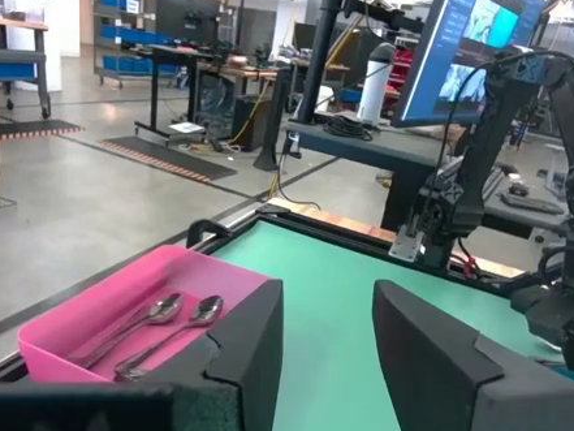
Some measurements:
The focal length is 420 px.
From the camera, the spot at (x=152, y=54) is more distant than the spot at (x=410, y=370) by four hundred sixty-two centimetres.
Looking at the spot at (x=165, y=130) and the spot at (x=316, y=129), what sits nearer the lens is the spot at (x=316, y=129).
Seen from the camera, the spot at (x=370, y=126) lies at a depth of one hundred forty-one centimetres.
Of the spot at (x=4, y=132) and the spot at (x=106, y=322), the more distant from the viewpoint is the spot at (x=4, y=132).
The real-world distance between the spot at (x=106, y=322) and the spot at (x=4, y=132) is approximately four hundred sixty centimetres.
